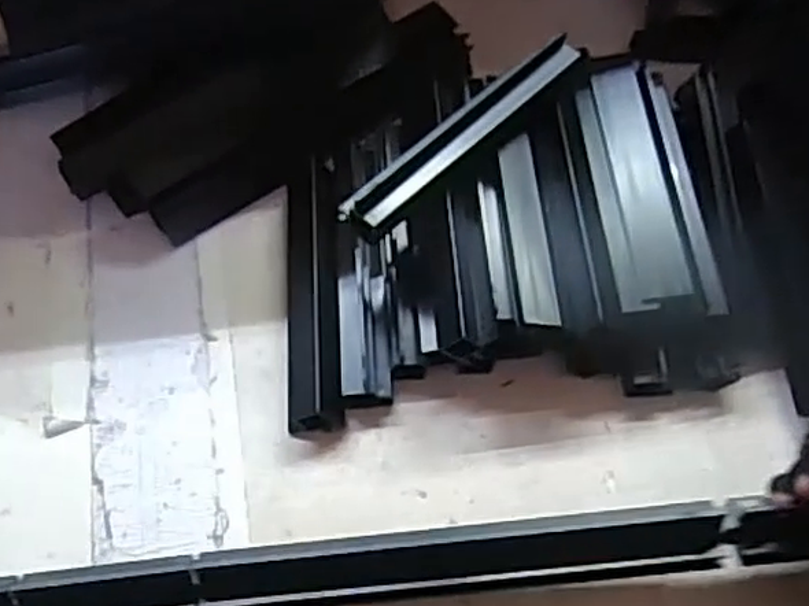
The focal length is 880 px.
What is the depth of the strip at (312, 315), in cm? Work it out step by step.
Opposite edges: (309, 161), (316, 433)
True size ≈ 15.7 cm
Size in pixels = √((316 − 309)² + (433 − 161)²) = 272 px
Depth = focal length × true size / size in pixels = 880 × 15.7 / 272 = 50.8 cm
